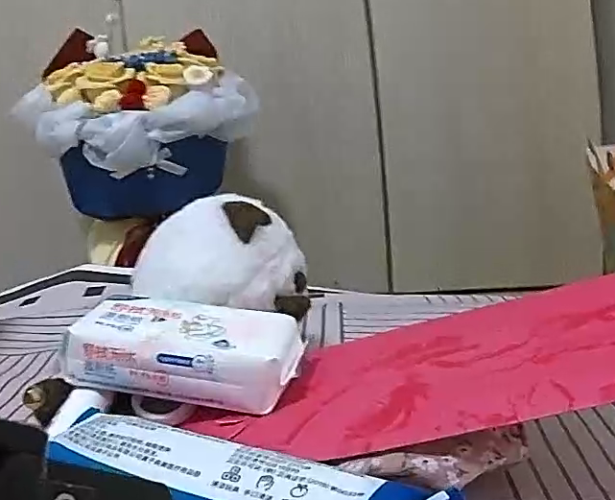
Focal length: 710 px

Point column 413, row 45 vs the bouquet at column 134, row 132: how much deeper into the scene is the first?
269mm
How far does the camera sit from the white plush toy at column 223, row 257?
285mm
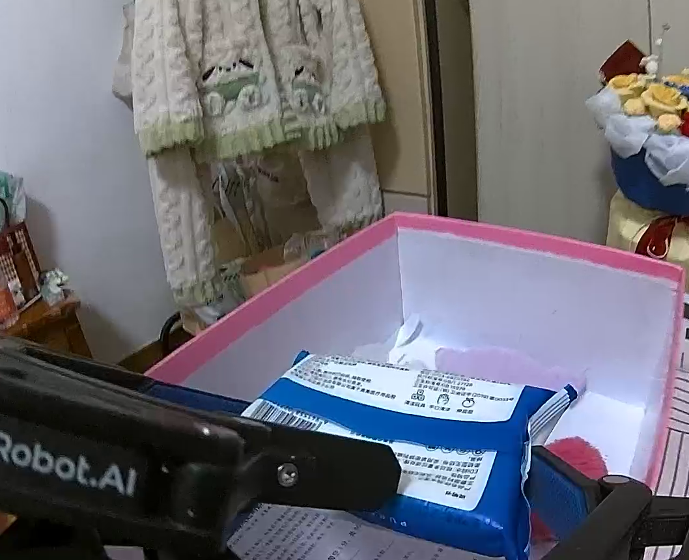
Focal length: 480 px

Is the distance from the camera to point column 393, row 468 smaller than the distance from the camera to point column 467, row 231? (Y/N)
Y
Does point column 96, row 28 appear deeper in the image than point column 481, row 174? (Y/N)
Y
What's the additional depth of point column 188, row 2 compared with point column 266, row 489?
693mm
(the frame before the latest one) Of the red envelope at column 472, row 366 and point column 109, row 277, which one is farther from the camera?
point column 109, row 277
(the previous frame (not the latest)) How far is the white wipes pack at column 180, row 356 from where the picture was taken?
235mm
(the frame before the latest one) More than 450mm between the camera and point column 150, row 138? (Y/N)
Y
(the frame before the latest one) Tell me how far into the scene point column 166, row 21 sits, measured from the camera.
1010mm
